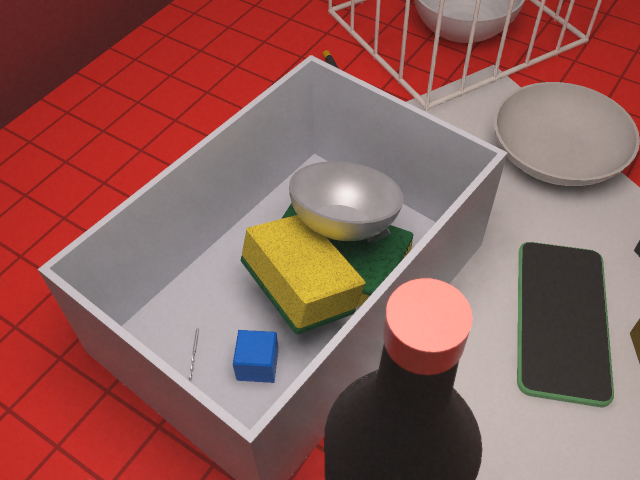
Input: Estimate how far from the lens the sponge at (301, 273) is. Use a full sentence.
Output: From the lens, the sponge at (301, 273) is about 0.52 meters away.
Input: Which has the larger depth value, the cube at (256, 356) or the spot at pixel (70, 161)? Use a full sentence.
Output: Of the cube at (256, 356) and the spot at pixel (70, 161), the more remote from the camera is the spot at pixel (70, 161).
Input: Is it the spot at pixel (327, 446) or the spot at pixel (249, 221) that's farther from the camera? Use a full sentence.
Output: Between the spot at pixel (327, 446) and the spot at pixel (249, 221), the more distant from the lens is the spot at pixel (249, 221).
Input: distance camera the bowl at (565, 133)
Use a full sentence.
Output: From where the picture was taken, the bowl at (565, 133) is about 0.72 meters away.
